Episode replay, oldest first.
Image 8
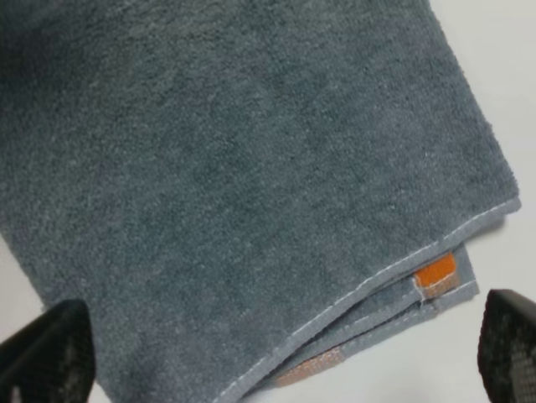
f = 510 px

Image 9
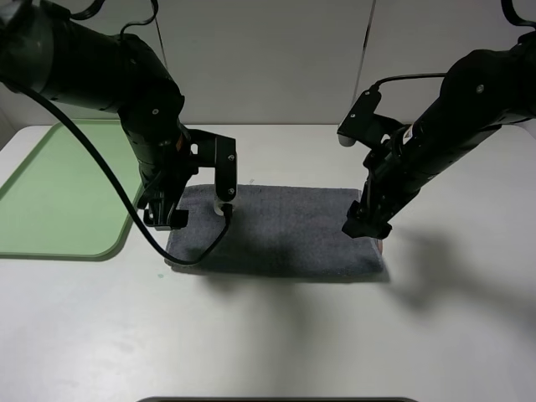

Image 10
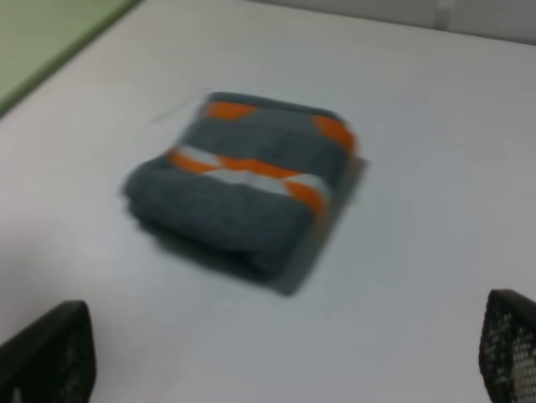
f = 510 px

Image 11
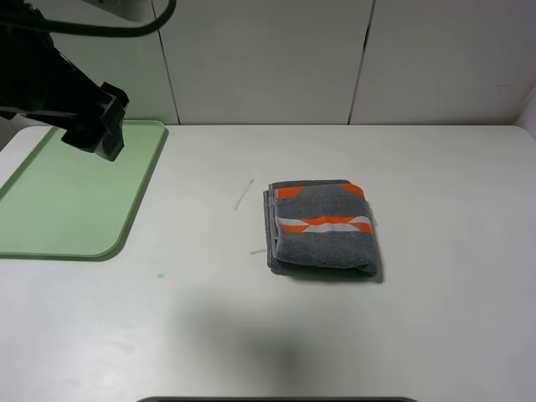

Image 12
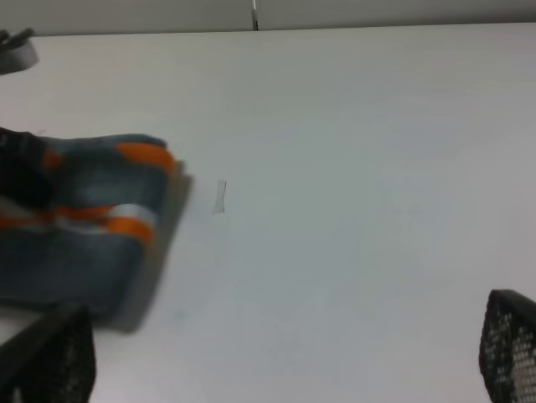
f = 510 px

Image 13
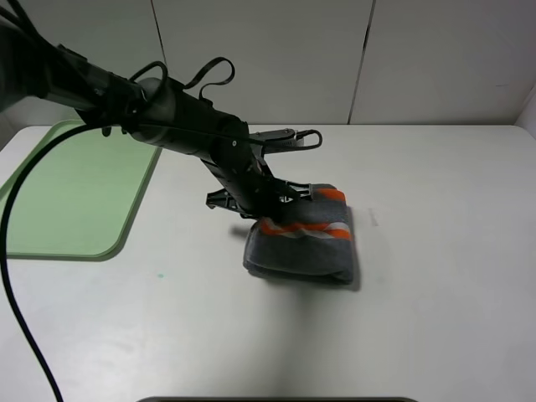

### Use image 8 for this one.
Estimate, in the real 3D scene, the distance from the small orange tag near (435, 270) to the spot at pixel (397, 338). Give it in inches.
The vector from the small orange tag near (435, 270) to the spot at pixel (397, 338) has a length of 1.3 inches.

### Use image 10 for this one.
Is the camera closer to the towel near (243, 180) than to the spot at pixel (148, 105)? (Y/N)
Y

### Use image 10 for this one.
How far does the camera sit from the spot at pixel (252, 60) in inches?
The spot at pixel (252, 60) lies at roughly 24.4 inches from the camera.

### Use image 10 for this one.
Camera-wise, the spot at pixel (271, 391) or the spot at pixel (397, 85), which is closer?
Depth-wise, of the spot at pixel (271, 391) and the spot at pixel (397, 85), the nearer is the spot at pixel (271, 391).

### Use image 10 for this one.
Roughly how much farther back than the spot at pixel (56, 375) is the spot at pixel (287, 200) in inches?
The spot at pixel (287, 200) is more remote from the camera than the spot at pixel (56, 375) by 11.9 inches.

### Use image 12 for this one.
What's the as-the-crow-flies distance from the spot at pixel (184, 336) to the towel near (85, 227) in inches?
A straight line from the spot at pixel (184, 336) to the towel near (85, 227) would be 4.5 inches long.

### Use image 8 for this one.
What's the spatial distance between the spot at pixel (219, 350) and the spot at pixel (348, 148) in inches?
Straight-line distance, the spot at pixel (219, 350) to the spot at pixel (348, 148): 3.8 inches.

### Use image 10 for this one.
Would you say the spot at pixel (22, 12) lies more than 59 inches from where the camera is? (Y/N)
N

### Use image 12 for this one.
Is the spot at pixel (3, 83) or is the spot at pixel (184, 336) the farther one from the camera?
Ranking the spot at pixel (3, 83) and the spot at pixel (184, 336) by depth, the farther comes out as the spot at pixel (3, 83).

